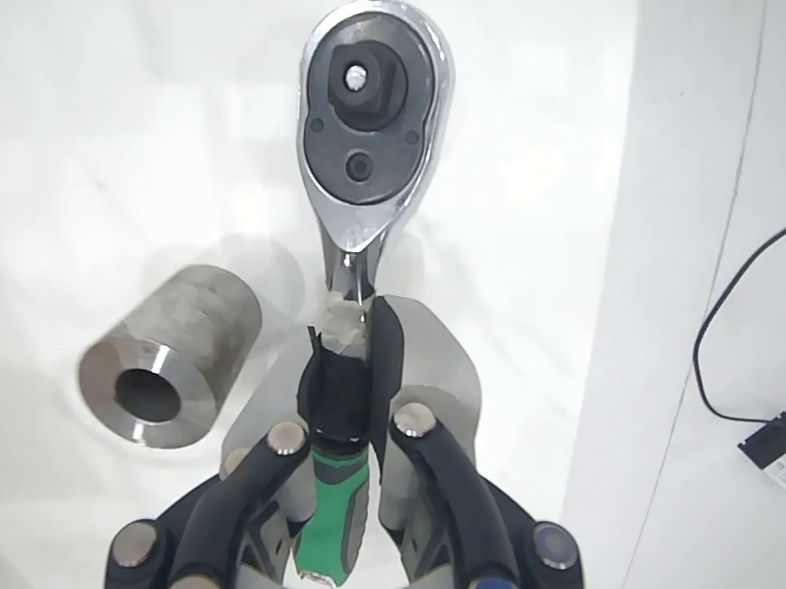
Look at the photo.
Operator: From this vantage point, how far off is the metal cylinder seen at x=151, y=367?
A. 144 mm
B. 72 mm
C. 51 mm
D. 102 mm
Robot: D.
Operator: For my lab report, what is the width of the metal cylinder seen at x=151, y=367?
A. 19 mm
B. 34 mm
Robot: B.
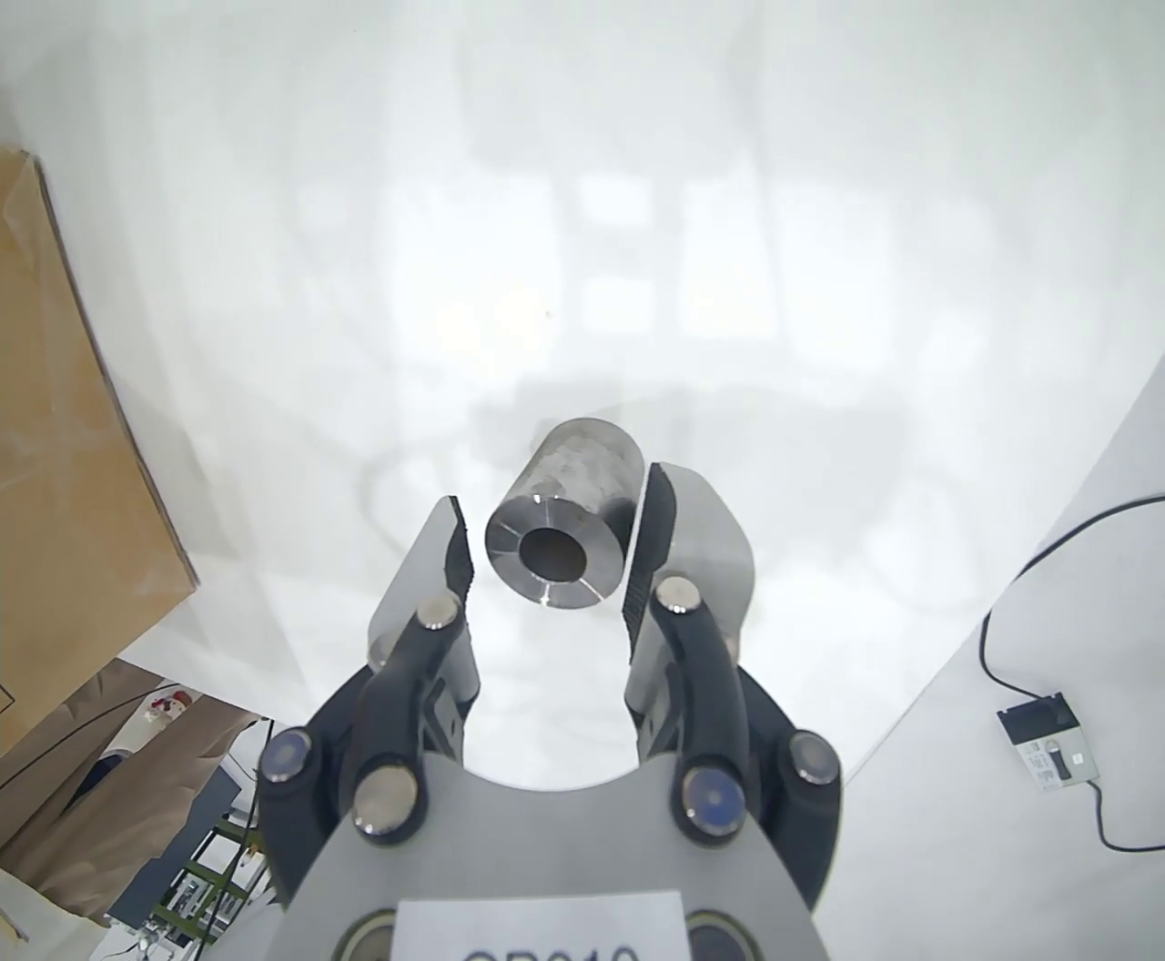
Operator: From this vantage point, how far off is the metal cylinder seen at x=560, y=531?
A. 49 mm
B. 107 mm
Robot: B.
